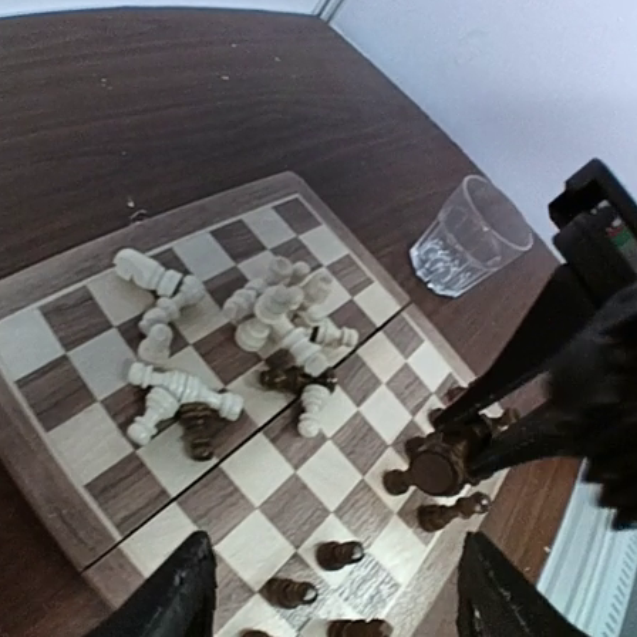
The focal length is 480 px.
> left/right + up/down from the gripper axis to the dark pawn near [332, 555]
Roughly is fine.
The alignment correction needed for the dark pawn near [332, 555] in the end effector's frame is 3 mm to the left and 114 mm down.
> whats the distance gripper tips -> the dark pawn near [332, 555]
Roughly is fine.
It's 142 mm.
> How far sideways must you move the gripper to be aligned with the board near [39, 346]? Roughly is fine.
Roughly 147 mm to the left for the board near [39, 346].
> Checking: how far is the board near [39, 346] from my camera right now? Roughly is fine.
The camera is 204 mm from the board near [39, 346].
